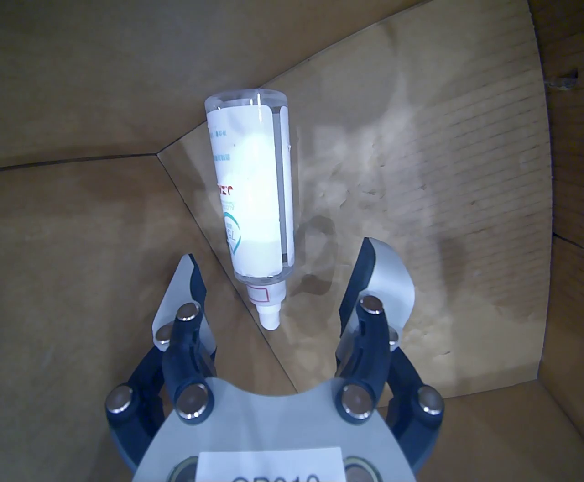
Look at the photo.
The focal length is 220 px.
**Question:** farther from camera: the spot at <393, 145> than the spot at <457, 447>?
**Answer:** no

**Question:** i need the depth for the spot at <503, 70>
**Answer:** 0.105 meters

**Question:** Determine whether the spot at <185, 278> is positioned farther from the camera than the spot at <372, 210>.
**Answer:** no

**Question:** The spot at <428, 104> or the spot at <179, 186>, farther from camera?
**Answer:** the spot at <179, 186>

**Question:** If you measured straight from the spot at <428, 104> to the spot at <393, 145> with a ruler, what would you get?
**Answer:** 0.029 meters

